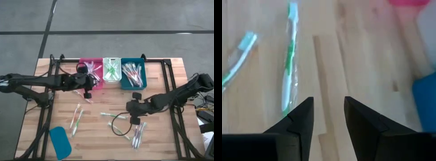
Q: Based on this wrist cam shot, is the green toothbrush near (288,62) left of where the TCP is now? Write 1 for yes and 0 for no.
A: 1
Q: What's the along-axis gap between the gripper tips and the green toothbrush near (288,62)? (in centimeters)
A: Roughly 12.4 cm
